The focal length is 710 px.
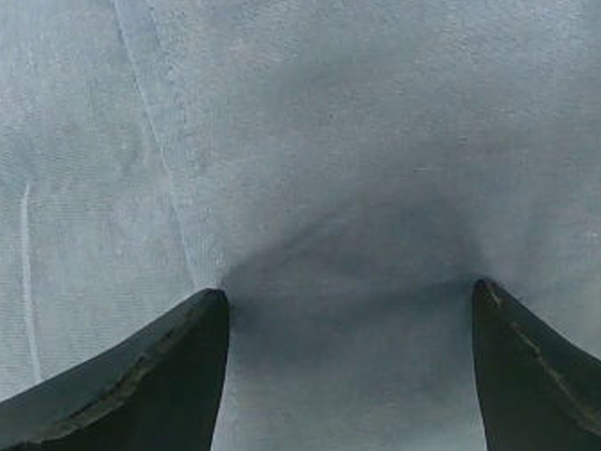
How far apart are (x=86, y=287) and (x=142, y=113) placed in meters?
0.040

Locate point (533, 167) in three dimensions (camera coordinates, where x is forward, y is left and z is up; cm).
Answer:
(13.6, -4.6, 1.1)

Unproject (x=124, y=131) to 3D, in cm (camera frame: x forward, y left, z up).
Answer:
(14.1, 3.4, 1.8)

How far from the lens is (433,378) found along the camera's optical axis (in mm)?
156

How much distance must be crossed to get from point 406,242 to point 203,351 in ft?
0.152

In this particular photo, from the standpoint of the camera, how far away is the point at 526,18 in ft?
0.414

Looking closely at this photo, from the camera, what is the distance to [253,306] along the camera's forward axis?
0.504ft

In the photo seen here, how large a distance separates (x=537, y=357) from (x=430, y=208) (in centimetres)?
4.9

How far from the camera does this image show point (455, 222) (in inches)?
5.57

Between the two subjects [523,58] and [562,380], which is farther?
[523,58]

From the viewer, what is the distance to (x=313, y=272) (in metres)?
0.149

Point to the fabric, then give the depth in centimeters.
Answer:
(387, 11), 12.9 centimeters

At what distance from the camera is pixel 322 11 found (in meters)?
0.130

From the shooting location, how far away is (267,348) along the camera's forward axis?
0.515 ft

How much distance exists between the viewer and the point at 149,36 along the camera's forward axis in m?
0.134

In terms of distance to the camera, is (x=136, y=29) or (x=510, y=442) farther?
(x=136, y=29)

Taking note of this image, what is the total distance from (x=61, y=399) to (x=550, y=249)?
9.6 centimetres

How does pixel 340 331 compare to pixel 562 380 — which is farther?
pixel 340 331
